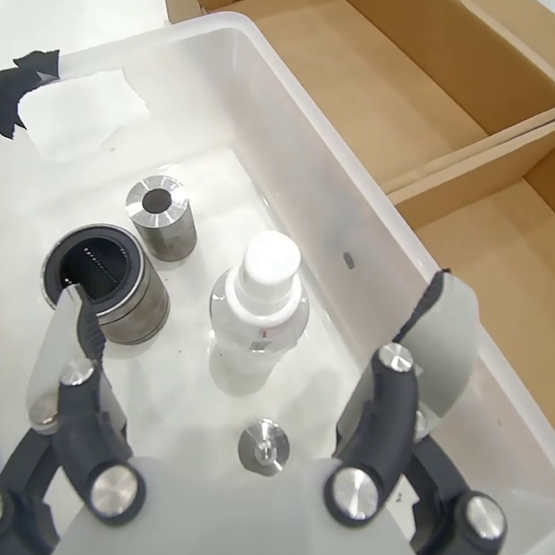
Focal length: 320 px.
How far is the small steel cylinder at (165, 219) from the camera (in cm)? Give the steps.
True size: about 5.8 cm
Edges: (144, 178), (184, 257)
Apparent size = sqrt((184 - 144)^2 + (257 - 178)^2) = 89 px
Distance = focal length * true size / apparent size = 320 * 5.8 / 89 = 20.9 cm
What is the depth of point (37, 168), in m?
0.217
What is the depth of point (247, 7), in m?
0.347
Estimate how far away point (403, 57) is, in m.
0.321
